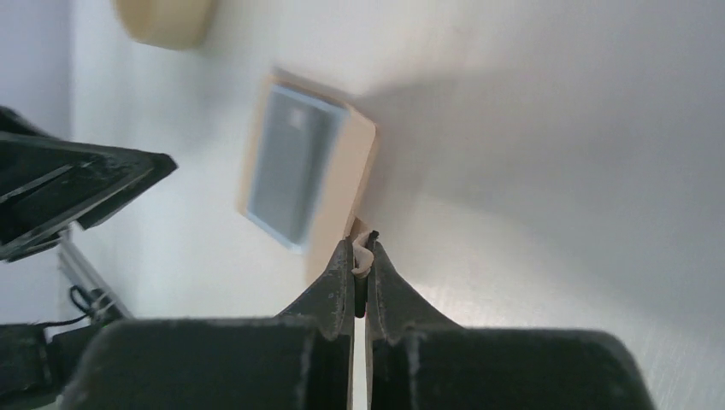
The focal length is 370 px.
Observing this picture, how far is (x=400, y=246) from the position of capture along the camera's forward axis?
0.201 m

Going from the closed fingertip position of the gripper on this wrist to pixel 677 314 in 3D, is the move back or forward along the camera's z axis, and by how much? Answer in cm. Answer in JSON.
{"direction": "back", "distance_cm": 2.1}

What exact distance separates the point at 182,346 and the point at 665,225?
157 mm

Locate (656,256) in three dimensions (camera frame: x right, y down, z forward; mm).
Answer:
(105, 19, 131)

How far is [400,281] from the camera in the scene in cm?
10.0

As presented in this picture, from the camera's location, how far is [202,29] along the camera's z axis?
0.305 meters

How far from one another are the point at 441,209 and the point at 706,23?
116 millimetres

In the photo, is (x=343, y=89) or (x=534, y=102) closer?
(x=534, y=102)

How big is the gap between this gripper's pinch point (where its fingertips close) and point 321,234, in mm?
85

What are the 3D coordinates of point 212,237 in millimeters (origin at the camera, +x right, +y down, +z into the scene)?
(-135, 29, 324)

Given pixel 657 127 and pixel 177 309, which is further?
pixel 177 309

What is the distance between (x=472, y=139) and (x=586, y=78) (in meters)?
0.050

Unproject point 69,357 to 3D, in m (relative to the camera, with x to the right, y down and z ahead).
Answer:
(-0.338, 0.174, 0.416)

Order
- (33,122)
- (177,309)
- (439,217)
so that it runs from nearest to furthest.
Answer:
(439,217) → (177,309) → (33,122)

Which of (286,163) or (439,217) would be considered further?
(286,163)

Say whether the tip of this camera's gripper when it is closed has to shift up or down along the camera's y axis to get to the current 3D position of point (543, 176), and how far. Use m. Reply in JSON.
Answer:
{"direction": "up", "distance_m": 0.029}

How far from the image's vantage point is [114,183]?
0.207 metres

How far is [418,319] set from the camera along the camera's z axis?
2.92 inches

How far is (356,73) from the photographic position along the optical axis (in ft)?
0.700

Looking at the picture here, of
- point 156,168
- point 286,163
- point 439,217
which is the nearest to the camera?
point 439,217

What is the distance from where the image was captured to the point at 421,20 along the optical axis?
18.5 cm

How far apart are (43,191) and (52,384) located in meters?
0.332

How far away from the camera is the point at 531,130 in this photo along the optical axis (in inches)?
6.12

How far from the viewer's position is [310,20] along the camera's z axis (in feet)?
0.766

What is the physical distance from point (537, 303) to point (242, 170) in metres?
0.225

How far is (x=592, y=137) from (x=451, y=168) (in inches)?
2.37

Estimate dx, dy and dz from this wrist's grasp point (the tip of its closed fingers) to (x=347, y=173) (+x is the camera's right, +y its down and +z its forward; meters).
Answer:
(-0.009, -0.035, 0.064)
